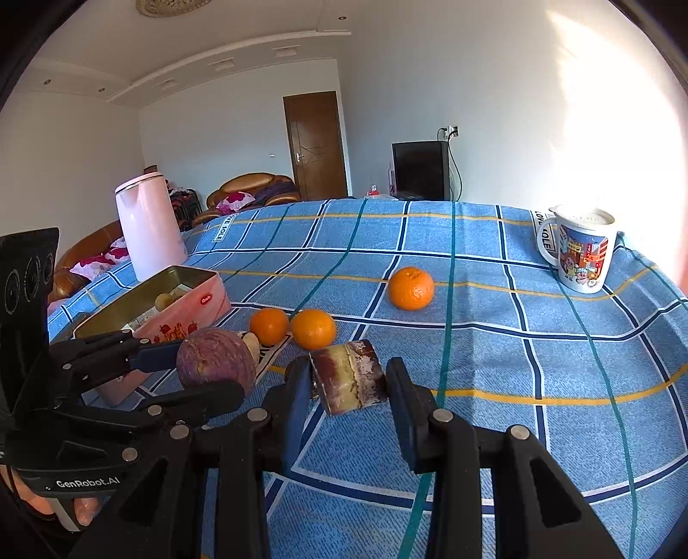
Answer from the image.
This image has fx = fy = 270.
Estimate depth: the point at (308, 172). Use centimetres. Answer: about 409.0 cm
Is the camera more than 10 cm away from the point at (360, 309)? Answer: yes
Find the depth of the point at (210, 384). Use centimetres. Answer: about 11.3 cm
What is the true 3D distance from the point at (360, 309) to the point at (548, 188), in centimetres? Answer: about 115.5 cm
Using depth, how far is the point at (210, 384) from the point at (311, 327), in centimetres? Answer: about 10.9 cm
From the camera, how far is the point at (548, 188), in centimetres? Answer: about 84.5 cm
